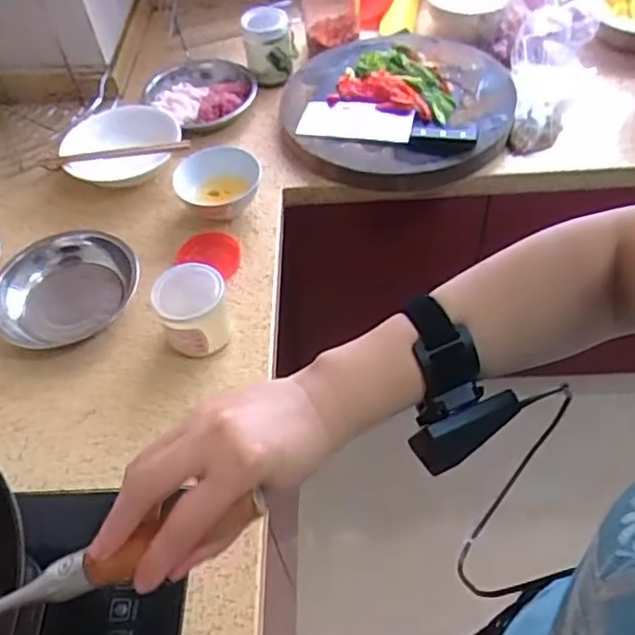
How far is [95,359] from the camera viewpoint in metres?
0.84

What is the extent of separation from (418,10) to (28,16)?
72.9 cm

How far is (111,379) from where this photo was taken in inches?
32.39

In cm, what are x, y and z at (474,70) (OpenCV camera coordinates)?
(27.0, -42.4, 111.0)

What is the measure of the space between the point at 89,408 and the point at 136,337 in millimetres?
117

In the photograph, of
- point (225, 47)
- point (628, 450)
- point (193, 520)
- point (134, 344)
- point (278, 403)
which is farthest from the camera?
point (225, 47)

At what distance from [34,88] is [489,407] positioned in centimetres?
122.0

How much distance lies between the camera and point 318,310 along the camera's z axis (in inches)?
50.64

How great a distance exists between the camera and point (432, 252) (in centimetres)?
128.0

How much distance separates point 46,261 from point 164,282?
22.8 centimetres

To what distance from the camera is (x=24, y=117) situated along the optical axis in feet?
3.95

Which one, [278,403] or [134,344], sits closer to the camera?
[278,403]

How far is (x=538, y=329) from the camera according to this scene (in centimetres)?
40.0

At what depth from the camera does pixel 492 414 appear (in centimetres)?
40.9

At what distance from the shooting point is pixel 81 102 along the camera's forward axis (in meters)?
1.25

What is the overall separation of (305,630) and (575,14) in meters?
1.24

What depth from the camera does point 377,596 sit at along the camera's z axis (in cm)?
130.2

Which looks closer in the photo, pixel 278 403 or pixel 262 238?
pixel 278 403

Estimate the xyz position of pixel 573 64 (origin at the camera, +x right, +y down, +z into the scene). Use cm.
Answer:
(43.1, -42.6, 109.1)

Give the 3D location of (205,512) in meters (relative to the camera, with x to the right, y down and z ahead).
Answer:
(-0.057, 0.100, 0.332)

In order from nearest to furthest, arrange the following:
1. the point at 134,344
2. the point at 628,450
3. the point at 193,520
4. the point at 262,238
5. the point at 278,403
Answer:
the point at 193,520 → the point at 278,403 → the point at 134,344 → the point at 262,238 → the point at 628,450

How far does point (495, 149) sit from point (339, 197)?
253 mm
